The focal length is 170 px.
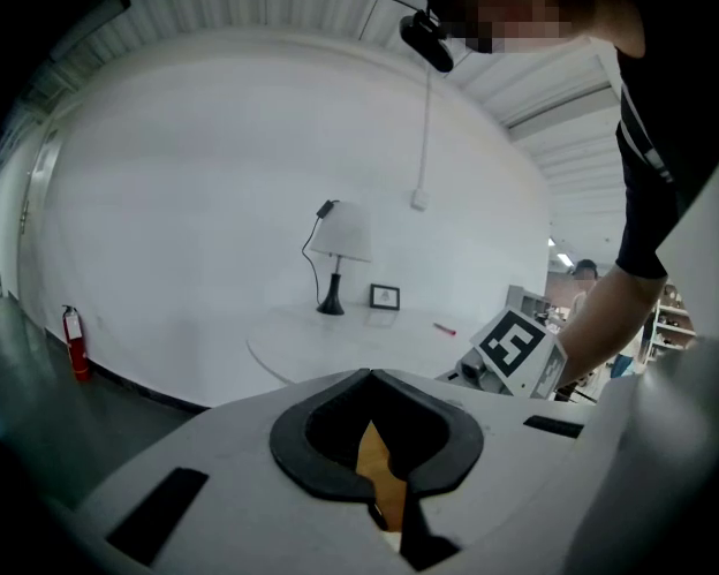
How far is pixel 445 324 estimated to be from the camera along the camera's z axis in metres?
0.676

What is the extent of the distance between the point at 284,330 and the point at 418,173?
3.183 feet

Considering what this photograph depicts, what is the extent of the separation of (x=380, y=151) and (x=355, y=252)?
647 mm

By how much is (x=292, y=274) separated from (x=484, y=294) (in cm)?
119.7

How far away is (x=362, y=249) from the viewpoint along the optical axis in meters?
0.519

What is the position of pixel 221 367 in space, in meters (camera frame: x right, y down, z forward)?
(-0.650, 0.376, 0.669)

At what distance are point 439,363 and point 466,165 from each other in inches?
48.73

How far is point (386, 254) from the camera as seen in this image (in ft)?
2.695

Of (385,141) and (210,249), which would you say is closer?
(210,249)

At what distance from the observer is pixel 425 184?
83.2cm

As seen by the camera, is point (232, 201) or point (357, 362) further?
point (232, 201)

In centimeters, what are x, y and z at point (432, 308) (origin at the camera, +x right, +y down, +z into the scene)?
(40.9, 11.8, 93.1)

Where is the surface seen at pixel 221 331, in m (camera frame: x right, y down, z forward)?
(-0.611, 0.196, 0.658)

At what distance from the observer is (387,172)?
77.0 cm

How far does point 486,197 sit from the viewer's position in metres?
0.968

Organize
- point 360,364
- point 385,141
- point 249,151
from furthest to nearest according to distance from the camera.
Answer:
point 385,141 → point 249,151 → point 360,364

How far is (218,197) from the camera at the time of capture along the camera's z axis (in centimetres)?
58.9

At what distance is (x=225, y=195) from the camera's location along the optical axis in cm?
59.7

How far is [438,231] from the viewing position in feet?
2.907

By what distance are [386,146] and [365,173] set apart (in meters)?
0.212

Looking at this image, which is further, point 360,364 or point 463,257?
point 463,257

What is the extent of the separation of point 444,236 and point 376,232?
412 mm

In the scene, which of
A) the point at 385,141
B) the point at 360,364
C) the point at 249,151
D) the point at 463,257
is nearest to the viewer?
the point at 360,364
